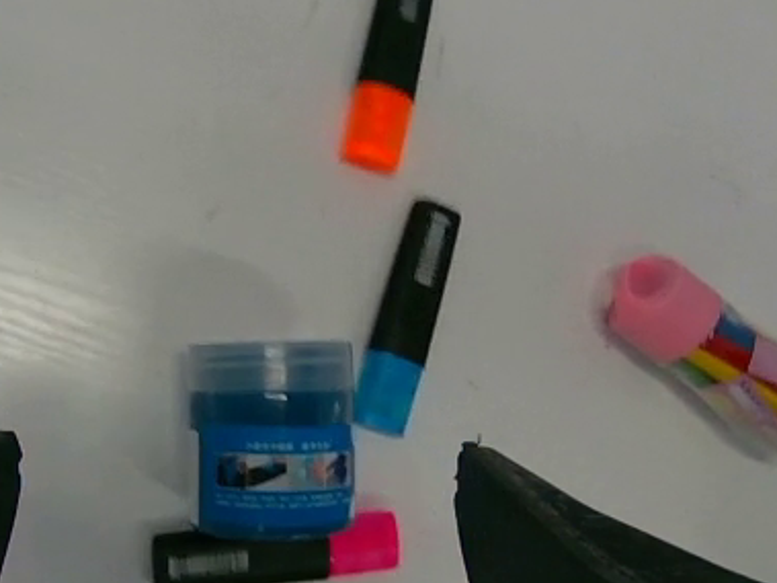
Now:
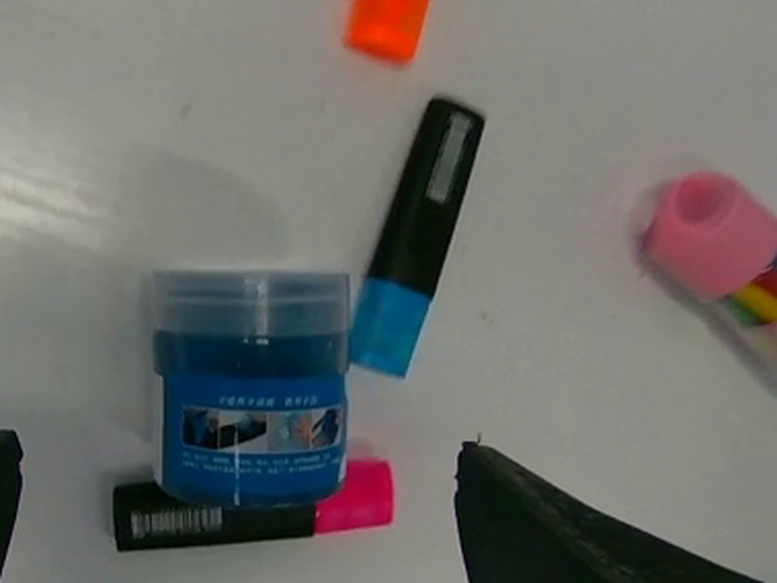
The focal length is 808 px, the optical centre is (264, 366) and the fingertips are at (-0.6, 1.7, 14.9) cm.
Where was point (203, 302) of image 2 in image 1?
[231, 366]
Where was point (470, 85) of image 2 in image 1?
[446, 190]
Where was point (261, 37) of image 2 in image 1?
[271, 154]
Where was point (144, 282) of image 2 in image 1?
[181, 357]
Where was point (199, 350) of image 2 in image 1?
[228, 403]
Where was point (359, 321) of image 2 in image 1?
[362, 386]
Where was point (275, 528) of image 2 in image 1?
[295, 570]
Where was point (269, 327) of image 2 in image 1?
[286, 384]
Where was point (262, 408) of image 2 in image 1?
[282, 452]
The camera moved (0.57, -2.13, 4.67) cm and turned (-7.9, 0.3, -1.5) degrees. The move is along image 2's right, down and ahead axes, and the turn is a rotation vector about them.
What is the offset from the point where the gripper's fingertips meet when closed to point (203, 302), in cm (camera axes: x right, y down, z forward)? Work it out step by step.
Match in image 1: (231, 366)
Lens distortion: small
Without the rotation = (231, 366) rotated by (7.9, -0.3, 1.5) degrees = (228, 253)
Parallax in y = 253 − 302 = -49 px
Pixels from centre = 253 − 366 = -113 px
Depth = (focal length × move down − pixels from centre × move ahead) ÷ parallax = (808 × (-2.13) − (-113) × 4.67) ÷ (-49) = (-1721.04 − (-527.71)) ÷ (-49) = -1193.33 ÷ (-49) = 24.4 cm
Right of the camera = (x − centre x) × depth ÷ focal length = (203 − 264) × 24.4 ÷ 808 = -1.8 cm
Down from the camera = (y − centre y) × depth ÷ focal length = (302 − 366) × 24.4 ÷ 808 = -1.9 cm
From the fingertips = (right, down, depth) − fingertips = (-1.8, -1.9, 24.4) − (-0.6, 1.7, 14.9) = (-1.2, -3.6, 9.5) cm
Is that point where the fingertips would close? no
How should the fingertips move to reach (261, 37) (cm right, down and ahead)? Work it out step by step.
Match in image 1: (271, 154)
Lens distortion: small, but there's too little parallax to triangulate reliably
Estimated depth ≈ 28.4 cm
Right of the camera = (x − centre x) × depth ÷ focal length = (261 − 264) × 28.4 ÷ 808 = -0.1 cm
Down from the camera = (y − centre y) × depth ÷ focal length = (37 − 366) × 28.4 ÷ 808 = -11.6 cm
From the fingertips = (right, down, depth) − fingertips = (-0.1, -11.6, 28.4) − (-0.6, 1.7, 14.9) = (0.5, -13.3, 13.5) cm
Is that point where the fingertips would close? no
